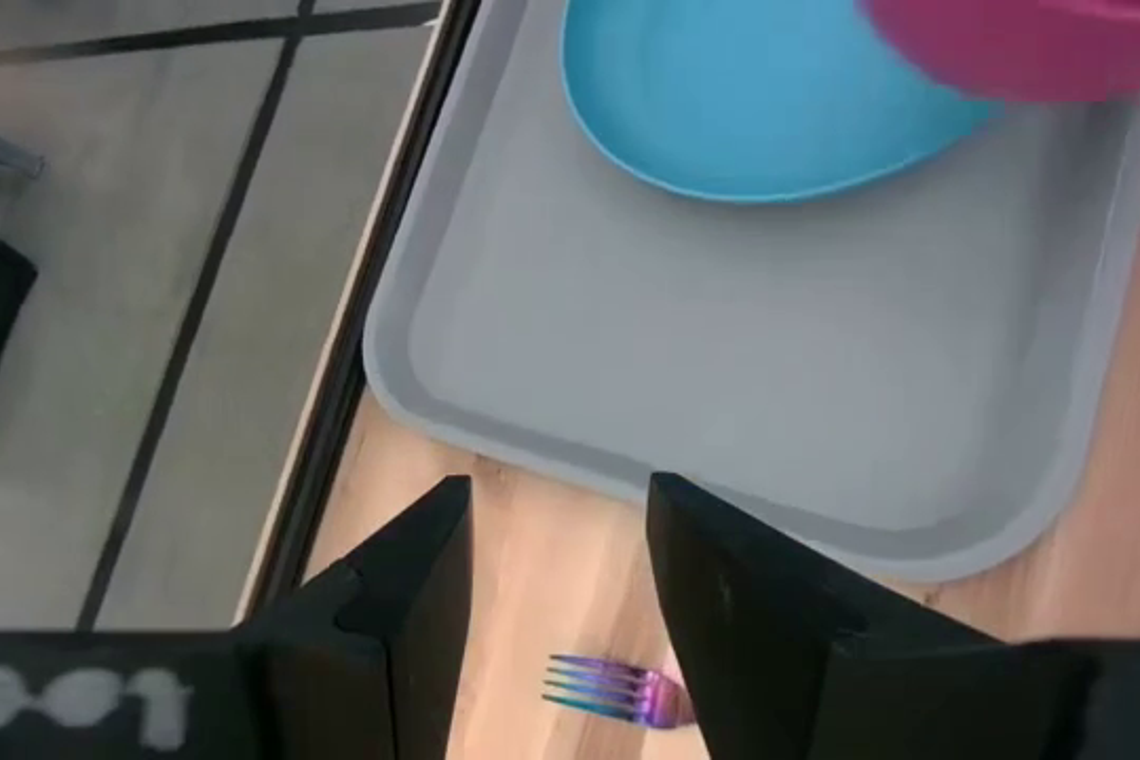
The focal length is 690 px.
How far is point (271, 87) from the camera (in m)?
2.087
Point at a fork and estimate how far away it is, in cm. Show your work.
Location: (613, 687)
Edges: (614, 718), (628, 663)
Size in pixels = sqrt((628 - 614)**2 + (718 - 663)**2) = 57 px
True size ~ 2.6 cm
Depth = focal length * true size / size in pixels = 690 * 2.6 / 57 = 31.5 cm
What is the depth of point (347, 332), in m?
0.446
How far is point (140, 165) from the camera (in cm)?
229.8
